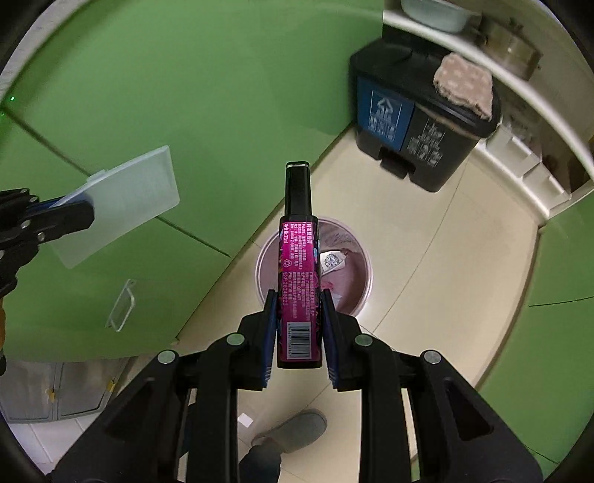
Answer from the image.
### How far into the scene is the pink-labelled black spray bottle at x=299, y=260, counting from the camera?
Around 11.7 cm

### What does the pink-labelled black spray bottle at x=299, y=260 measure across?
Around 2.1 cm

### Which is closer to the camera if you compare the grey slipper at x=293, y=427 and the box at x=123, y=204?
The box

